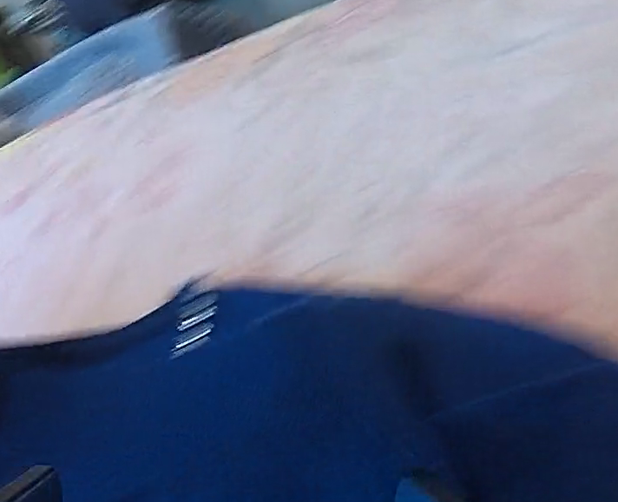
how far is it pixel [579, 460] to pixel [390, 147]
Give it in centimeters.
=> That's roughly 19.6 centimeters.
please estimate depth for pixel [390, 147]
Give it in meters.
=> Roughly 0.306 meters.
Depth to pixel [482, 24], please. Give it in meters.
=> The depth is 0.363 meters.
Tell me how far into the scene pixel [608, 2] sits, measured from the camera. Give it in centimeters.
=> That's 32.2 centimeters.
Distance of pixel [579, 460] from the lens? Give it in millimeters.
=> It's roughly 137 millimeters from the lens.
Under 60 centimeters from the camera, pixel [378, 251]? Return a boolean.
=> true
